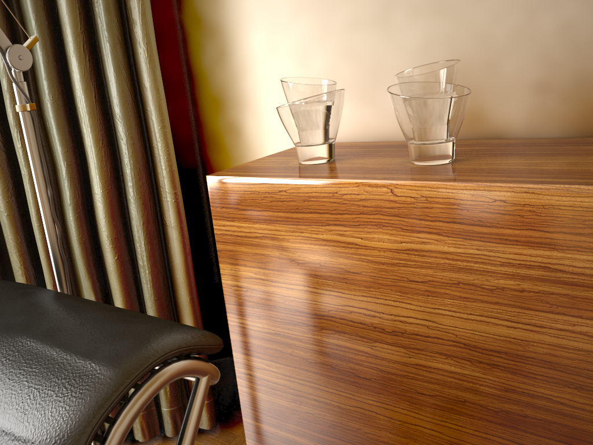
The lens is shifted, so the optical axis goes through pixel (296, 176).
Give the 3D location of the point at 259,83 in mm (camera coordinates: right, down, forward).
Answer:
(-111, -279, 1541)

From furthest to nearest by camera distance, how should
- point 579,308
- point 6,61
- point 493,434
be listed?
point 6,61 → point 493,434 → point 579,308

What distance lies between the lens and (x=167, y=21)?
5.44 feet

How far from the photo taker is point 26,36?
4.78 ft

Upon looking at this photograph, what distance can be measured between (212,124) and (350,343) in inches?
36.2

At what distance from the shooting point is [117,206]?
4.96 feet

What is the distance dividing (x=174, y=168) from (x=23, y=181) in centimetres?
43

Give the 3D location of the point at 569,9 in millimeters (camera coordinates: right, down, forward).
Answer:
(565, -345, 1059)

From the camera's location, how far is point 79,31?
1.41 metres

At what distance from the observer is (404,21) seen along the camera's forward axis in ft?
4.12

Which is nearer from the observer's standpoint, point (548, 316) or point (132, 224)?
point (548, 316)

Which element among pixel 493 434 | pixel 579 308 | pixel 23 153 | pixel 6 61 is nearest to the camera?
pixel 579 308

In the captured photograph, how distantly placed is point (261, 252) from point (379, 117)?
50 cm

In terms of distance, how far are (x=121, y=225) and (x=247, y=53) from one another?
0.64 m

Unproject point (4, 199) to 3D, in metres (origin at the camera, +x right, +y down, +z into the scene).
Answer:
(-0.85, 0.07, 1.48)

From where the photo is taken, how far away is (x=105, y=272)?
1596 mm

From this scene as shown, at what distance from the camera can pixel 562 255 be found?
0.76 meters

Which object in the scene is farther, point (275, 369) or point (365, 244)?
point (275, 369)

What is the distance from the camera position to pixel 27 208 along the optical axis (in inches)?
61.5

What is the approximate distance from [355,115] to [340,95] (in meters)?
0.31

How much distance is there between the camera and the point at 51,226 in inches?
40.8

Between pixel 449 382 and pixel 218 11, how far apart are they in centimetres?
121

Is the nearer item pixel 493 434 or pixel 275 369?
pixel 493 434
